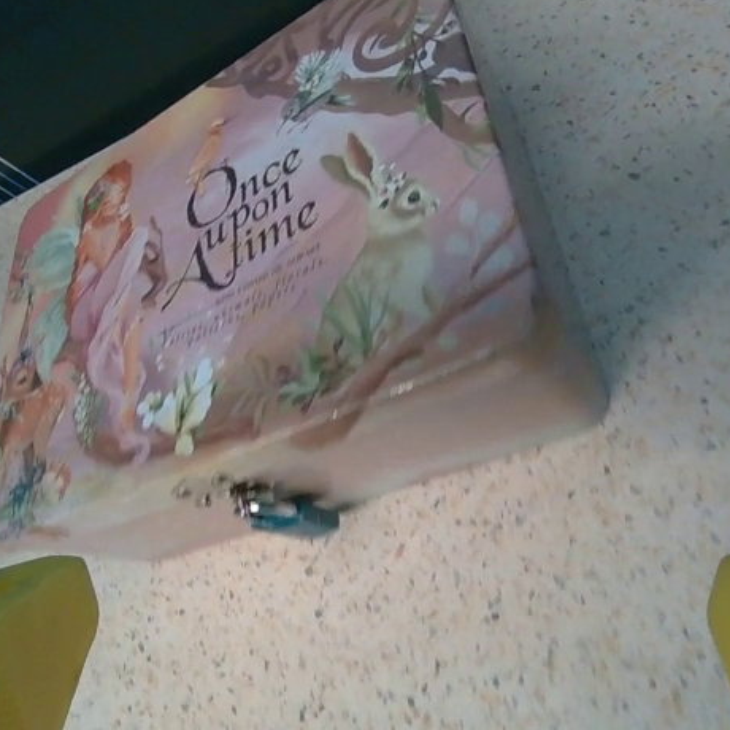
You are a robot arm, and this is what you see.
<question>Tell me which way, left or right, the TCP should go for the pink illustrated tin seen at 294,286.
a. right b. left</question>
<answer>b</answer>
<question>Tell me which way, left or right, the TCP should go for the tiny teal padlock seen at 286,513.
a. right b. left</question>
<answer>b</answer>
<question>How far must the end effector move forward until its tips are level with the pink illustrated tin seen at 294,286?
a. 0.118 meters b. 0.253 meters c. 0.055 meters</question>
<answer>a</answer>
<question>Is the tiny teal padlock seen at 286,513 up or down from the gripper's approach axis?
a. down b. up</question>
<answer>a</answer>
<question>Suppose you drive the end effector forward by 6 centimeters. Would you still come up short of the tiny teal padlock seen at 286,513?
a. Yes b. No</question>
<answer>a</answer>
